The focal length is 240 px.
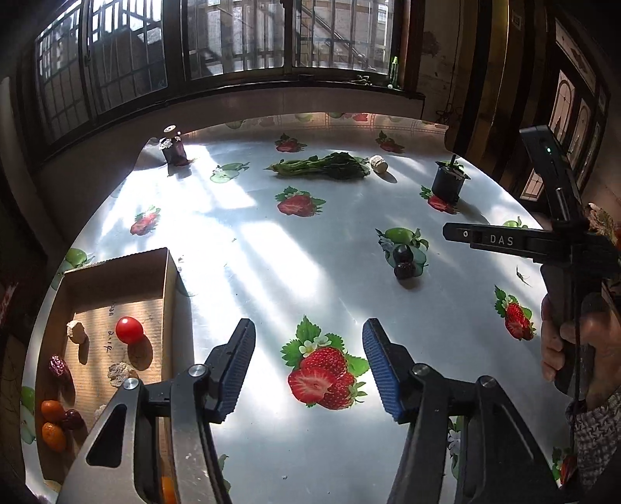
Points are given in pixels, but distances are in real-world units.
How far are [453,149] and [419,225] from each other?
4.259 feet

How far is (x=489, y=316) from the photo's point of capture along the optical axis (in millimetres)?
226

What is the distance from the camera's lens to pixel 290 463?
13.8 centimetres

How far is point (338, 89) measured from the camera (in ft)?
3.209

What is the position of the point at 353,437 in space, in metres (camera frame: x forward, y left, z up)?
(0.153, -0.036, -0.144)

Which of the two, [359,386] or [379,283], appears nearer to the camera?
[359,386]

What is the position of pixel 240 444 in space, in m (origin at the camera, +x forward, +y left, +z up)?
(0.146, 0.056, -0.150)

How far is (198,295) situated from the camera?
244mm

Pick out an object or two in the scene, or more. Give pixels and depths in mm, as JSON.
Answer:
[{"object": "cardboard box", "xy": [171, 294], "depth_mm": 226}, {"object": "round table", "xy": [349, 240], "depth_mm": 306}, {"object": "red cherry tomato", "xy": [129, 330], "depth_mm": 181}]

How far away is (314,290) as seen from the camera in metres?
0.253

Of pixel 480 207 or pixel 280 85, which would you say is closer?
pixel 480 207

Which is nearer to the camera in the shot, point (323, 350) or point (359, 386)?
point (359, 386)

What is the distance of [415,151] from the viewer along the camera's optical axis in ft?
1.820

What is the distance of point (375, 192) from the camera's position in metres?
0.392

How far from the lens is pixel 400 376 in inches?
2.85

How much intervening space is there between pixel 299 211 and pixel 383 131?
408 millimetres

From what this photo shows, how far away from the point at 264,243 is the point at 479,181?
503 mm

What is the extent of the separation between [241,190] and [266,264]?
0.185 metres
